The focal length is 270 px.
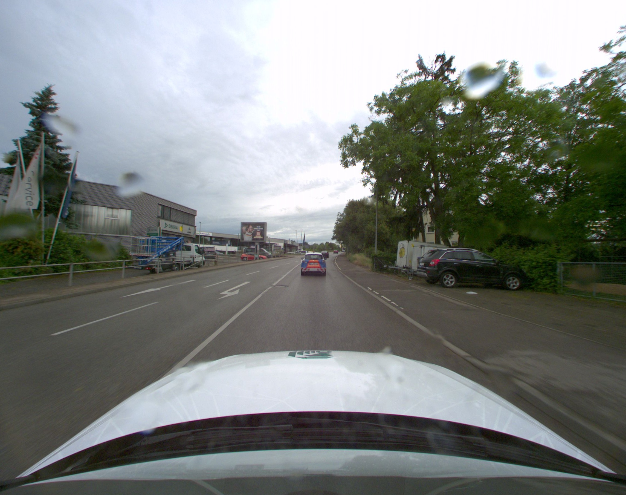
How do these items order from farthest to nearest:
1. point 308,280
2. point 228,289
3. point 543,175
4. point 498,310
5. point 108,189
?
point 108,189, point 543,175, point 308,280, point 228,289, point 498,310

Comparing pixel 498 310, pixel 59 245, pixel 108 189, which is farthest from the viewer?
pixel 108 189

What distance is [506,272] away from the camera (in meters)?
11.6

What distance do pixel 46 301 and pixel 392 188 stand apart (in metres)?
18.8

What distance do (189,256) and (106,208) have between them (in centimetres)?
1089

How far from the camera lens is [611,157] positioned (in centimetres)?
1011

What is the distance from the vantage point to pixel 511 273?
1157cm

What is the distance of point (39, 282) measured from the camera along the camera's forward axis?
40.7 ft

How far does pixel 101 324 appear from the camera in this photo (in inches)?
210

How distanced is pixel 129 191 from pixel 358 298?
79.6 feet

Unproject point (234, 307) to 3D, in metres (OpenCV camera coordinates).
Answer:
(-2.15, 1.60, 7.12)

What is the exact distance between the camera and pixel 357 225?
41647mm

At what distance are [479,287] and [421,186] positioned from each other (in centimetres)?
975

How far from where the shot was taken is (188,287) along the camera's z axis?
10.9 meters

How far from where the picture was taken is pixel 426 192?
21428 mm

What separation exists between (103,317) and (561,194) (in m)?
26.1

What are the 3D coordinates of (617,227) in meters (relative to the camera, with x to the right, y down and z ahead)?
(12.18, -0.78, 10.98)

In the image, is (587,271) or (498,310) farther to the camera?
(587,271)

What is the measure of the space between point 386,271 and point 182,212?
24.2 meters

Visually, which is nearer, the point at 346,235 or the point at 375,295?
the point at 375,295

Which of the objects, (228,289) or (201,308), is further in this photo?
(228,289)

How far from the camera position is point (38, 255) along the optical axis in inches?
562

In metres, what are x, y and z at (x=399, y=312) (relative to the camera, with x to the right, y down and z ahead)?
(2.12, 1.59, 6.57)
